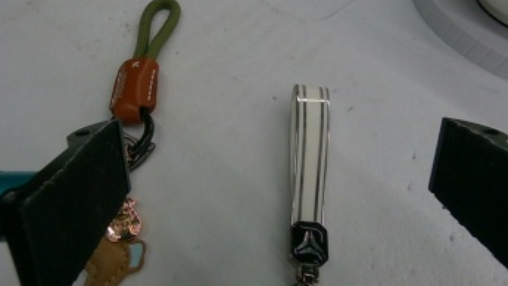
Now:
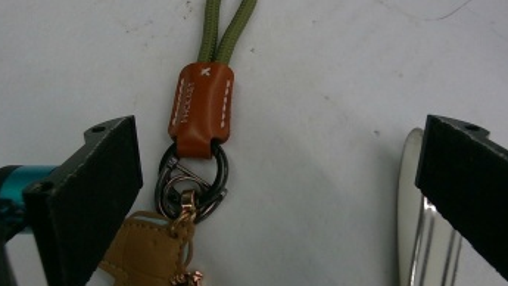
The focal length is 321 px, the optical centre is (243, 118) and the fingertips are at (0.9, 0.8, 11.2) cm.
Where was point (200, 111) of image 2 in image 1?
[132, 91]
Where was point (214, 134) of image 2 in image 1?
[141, 103]
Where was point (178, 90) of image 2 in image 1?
[117, 80]
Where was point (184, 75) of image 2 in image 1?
[121, 70]
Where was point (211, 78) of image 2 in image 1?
[140, 68]
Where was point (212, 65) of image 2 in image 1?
[141, 59]
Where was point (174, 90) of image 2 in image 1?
[114, 81]
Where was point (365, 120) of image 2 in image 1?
[265, 90]
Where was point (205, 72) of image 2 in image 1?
[135, 65]
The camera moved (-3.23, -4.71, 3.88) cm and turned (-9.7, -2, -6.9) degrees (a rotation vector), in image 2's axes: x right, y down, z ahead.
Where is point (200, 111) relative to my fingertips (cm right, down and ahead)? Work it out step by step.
In image 1: (132, 91)
Lens distortion: small
Without the rotation = (132, 91) rotated by (9.7, 2, 6.9) degrees = (148, 23)
Parallax in y = 23 - 111 = -88 px
Pixels from centre = 23 - 118 = -95 px
Depth = (focal length * move down - pixels from centre * move ahead) / parallax = (321 * (-4.71) - (-95) * 3.88) / (-88) = (-1511.91 - (-368.6)) / (-88) = -1143.31 / (-88) = 13.0 cm
Right of the camera = (x - centre x) * depth / focal length = (200 - 243) * 13.0 / 321 = -1.7 cm
Down from the camera = (y - centre y) * depth / focal length = (111 - 118) * 13.0 / 321 = -0.3 cm
From the fingertips = (right, down, depth) - fingertips = (-1.7, -0.3, 13.0) - (0.9, 0.8, 11.2) = (-2.6, -1.1, 1.8) cm
Between the fingers? no
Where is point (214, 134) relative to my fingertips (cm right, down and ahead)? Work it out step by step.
In image 1: (141, 103)
Lens distortion: small
Without the rotation = (141, 103) rotated by (9.7, 2, 6.9) degrees = (157, 36)
Parallax in y = 36 - 134 = -98 px
Pixels from centre = 36 - 118 = -82 px
Depth = (focal length * move down - pixels from centre * move ahead) / parallax = (321 * (-4.71) - (-82) * 3.88) / (-98) = (-1511.91 - (-318.16)) / (-98) = -1193.75 / (-98) = 12.2 cm
Right of the camera = (x - centre x) * depth / focal length = (214 - 243) * 12.2 / 321 = -1.1 cm
Down from the camera = (y - centre y) * depth / focal length = (134 - 118) * 12.2 / 321 = 0.6 cm
From the fingertips = (right, down, depth) - fingertips = (-1.1, 0.6, 12.2) - (0.9, 0.8, 11.2) = (-2.0, -0.2, 1.0) cm
Between the fingers? maybe
